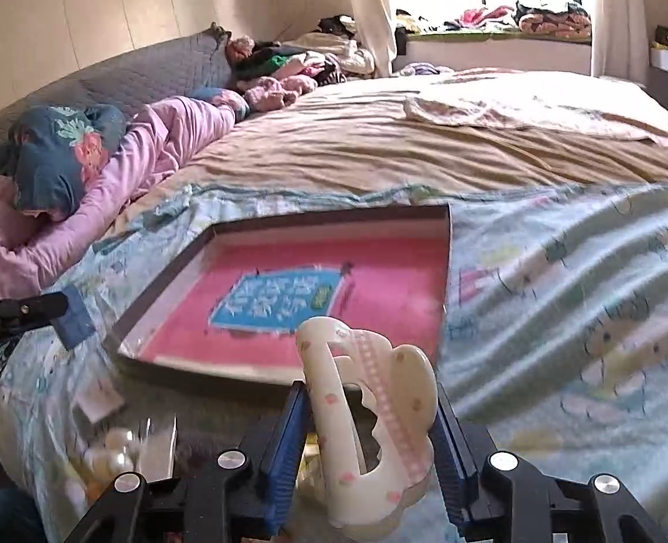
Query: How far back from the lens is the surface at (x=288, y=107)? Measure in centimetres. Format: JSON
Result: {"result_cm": 141.5}
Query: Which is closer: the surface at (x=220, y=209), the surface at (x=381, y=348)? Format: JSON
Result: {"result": "surface at (x=381, y=348)"}
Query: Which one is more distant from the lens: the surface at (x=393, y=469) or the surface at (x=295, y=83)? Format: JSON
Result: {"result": "surface at (x=295, y=83)"}
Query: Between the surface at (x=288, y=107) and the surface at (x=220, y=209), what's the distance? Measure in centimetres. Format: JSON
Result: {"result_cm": 100.3}
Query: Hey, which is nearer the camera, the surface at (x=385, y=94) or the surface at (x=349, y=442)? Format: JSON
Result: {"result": "surface at (x=349, y=442)"}
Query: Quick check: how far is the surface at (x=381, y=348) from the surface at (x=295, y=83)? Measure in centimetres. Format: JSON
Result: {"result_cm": 179.8}
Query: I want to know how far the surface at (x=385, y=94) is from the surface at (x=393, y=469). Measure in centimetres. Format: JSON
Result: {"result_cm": 131.9}
